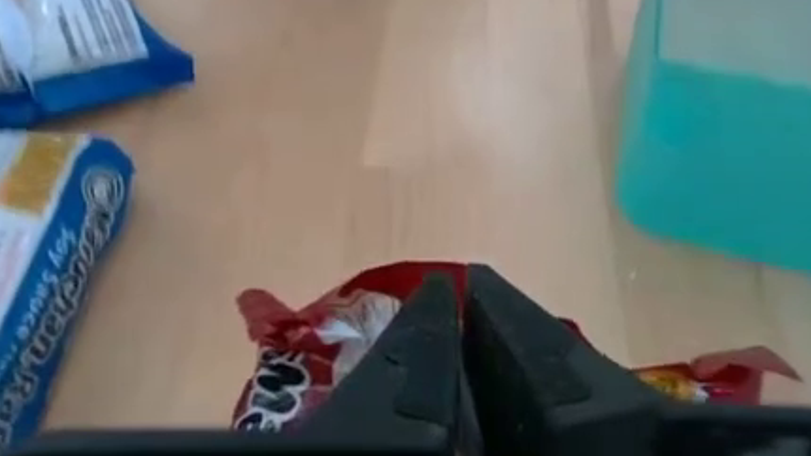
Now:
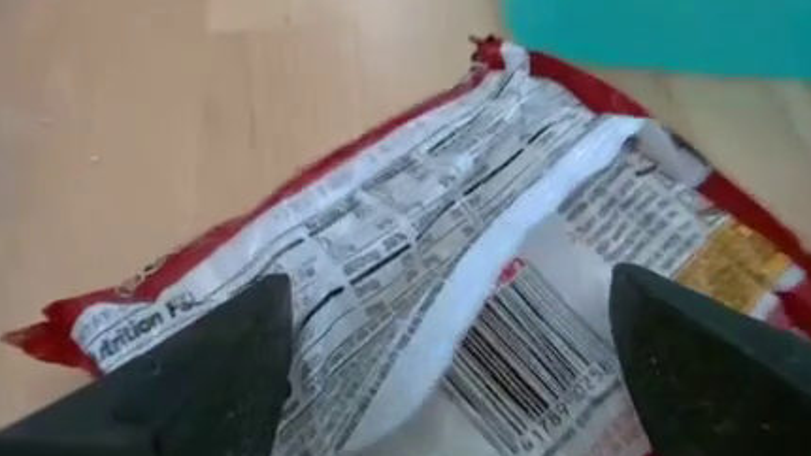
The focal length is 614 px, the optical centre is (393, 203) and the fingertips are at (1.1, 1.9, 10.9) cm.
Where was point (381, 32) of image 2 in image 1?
[504, 183]
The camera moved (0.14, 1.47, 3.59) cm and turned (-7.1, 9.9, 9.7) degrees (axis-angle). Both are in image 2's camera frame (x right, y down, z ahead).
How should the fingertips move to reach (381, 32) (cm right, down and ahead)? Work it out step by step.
Same point in image 1: (504, 183)
Lens distortion: small
With the camera's turn undone = (504, 183) rotated by (7.1, -9.9, -9.7) degrees = (386, 98)
Shift in y = 98 − 32 = 66 px
Pixels from centre = 98 − 203 = -105 px
Depth = (focal length × move down − pixels from centre × move ahead) ÷ shift = (614 × 1.47 − (-105) × 3.59) ÷ 66 = (902.58 − (-376.95)) ÷ 66 = 1279.53 ÷ 66 = 19.4 cm
Right of the camera = (x − centre x) × depth ÷ focal length = (381 − 393) × 19.4 ÷ 614 = -0.4 cm
Down from the camera = (y − centre y) × depth ÷ focal length = (32 − 203) × 19.4 ÷ 614 = -5.4 cm
From the fingertips = (right, down, depth) − fingertips = (-0.4, -5.4, 19.4) − (1.1, 1.9, 10.9) = (-1.5, -7.3, 8.5) cm
Is that point where the fingertips would close? no
